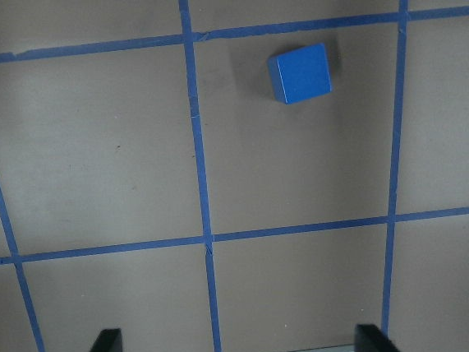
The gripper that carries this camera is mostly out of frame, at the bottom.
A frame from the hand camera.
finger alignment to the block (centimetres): 8.1 to the right; 15.6 up
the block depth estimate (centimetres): 38.6
